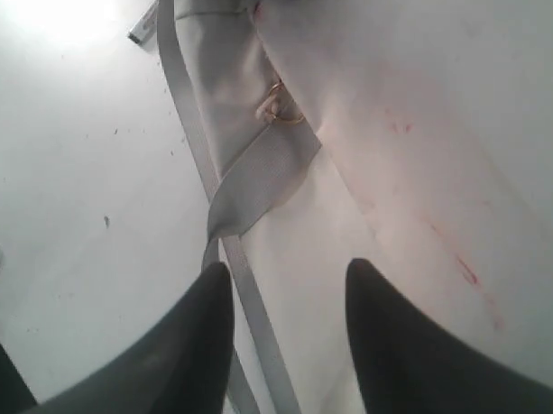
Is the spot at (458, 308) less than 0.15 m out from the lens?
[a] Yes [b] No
[b]
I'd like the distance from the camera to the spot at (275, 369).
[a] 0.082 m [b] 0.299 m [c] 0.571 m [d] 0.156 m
[b]
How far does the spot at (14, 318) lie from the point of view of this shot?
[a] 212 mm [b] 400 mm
[b]
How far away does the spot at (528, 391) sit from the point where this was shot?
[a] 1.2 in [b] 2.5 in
[b]
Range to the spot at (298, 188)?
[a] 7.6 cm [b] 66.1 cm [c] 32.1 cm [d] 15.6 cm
[c]
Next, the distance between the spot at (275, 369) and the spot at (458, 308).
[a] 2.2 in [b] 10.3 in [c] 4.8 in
[c]
